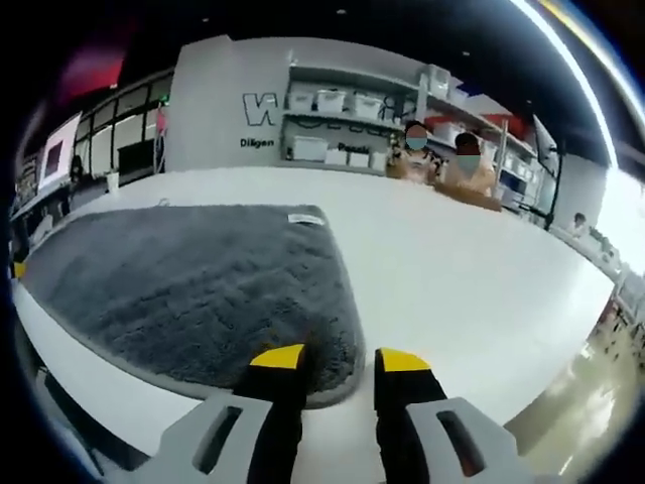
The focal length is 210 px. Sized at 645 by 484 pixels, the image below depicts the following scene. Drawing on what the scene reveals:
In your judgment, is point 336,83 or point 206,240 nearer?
point 206,240

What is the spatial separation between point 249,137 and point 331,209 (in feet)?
8.582

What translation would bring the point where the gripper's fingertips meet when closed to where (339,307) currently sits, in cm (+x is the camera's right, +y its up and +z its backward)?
(-0.7, 1.3, -3.2)

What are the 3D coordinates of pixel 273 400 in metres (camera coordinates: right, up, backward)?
(-0.021, -0.053, -0.060)

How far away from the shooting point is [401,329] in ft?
0.482

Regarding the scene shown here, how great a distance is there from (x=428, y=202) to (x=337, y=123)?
2.339 metres

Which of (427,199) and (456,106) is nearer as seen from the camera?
(427,199)

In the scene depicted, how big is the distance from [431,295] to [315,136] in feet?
9.068

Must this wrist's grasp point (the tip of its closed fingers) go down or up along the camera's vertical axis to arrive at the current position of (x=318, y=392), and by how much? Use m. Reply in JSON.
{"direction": "down", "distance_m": 0.020}

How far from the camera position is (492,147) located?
2.251 meters

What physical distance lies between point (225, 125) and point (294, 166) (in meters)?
1.205

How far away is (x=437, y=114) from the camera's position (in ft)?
7.994

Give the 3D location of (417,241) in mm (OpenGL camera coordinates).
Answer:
(129, 15, -310)

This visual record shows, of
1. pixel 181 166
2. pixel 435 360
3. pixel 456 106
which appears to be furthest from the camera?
pixel 181 166

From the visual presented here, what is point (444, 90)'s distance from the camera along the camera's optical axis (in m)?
1.818

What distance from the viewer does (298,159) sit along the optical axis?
223.4 centimetres

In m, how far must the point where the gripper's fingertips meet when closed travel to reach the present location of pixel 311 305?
0.043

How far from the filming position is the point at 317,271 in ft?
0.655

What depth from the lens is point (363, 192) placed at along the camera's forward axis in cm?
61.5

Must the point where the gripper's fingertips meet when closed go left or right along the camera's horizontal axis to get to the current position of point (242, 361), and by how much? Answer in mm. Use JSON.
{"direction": "left", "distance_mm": 64}

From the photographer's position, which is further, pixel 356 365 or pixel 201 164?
pixel 201 164

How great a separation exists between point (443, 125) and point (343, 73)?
1483 mm

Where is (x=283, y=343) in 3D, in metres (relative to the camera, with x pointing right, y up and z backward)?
(-0.031, -0.057, -0.122)

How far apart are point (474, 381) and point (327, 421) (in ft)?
0.327

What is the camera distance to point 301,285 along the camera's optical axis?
17.7 cm

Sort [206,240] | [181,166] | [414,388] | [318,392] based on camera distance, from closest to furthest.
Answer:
[414,388] < [318,392] < [206,240] < [181,166]

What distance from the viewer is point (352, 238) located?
0.288 metres
